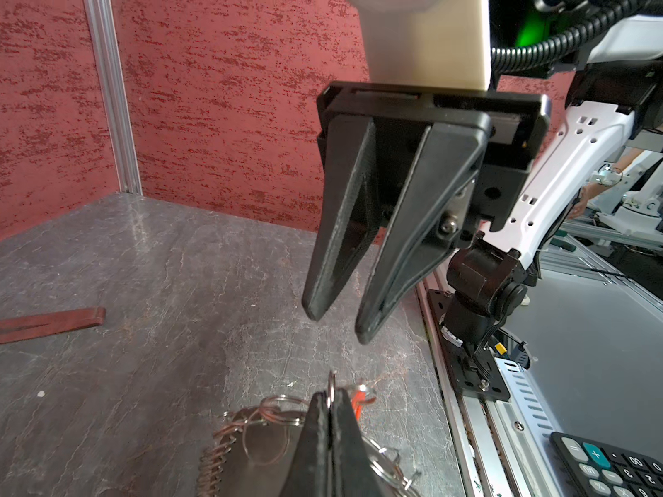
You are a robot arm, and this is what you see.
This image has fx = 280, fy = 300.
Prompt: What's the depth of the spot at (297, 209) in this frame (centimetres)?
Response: I'd say 71.9 centimetres.

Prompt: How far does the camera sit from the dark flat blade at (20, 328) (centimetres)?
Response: Depth: 32.7 centimetres.

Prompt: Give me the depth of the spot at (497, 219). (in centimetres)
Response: It's roughly 13.6 centimetres from the lens.

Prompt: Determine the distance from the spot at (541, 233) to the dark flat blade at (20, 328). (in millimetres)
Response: About 635 millimetres apart.

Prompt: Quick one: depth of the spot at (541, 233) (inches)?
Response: It's 13.6 inches away.

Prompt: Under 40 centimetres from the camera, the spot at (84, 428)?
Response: yes

